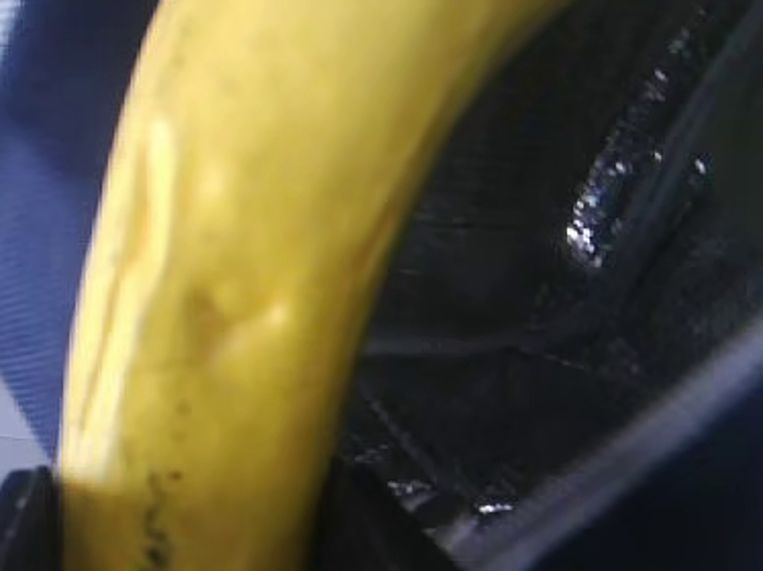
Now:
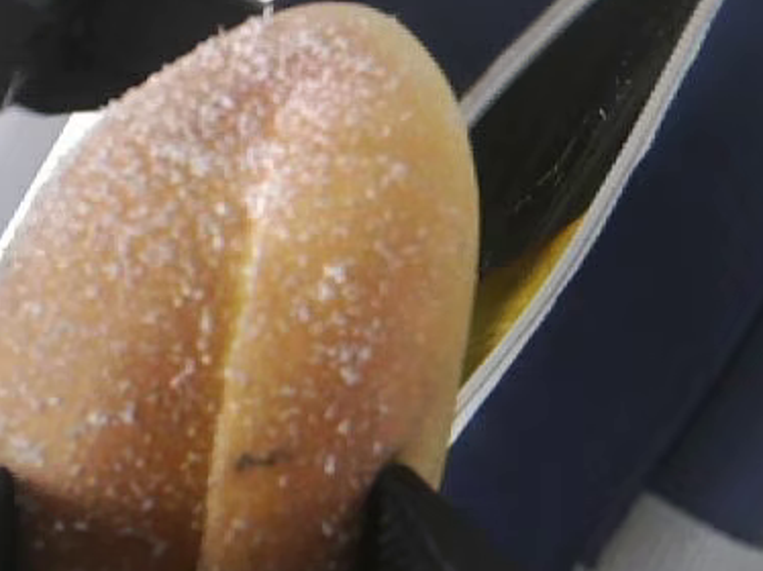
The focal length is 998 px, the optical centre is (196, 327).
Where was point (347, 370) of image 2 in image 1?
moved
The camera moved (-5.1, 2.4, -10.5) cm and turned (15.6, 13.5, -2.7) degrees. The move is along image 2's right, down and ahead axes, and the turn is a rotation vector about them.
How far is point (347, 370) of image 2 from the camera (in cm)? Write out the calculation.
Match in image 1: it moved, so can't triangulate
Depth ≈ 10.6 cm
